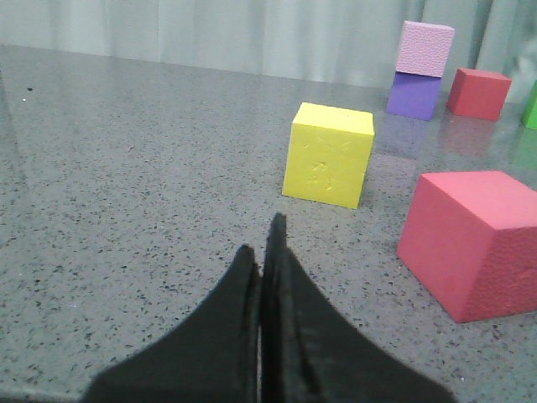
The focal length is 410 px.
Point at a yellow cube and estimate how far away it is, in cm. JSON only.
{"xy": [329, 153], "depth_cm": 30.6}
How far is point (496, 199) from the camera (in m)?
0.22
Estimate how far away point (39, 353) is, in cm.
17.7
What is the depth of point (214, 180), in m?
0.34
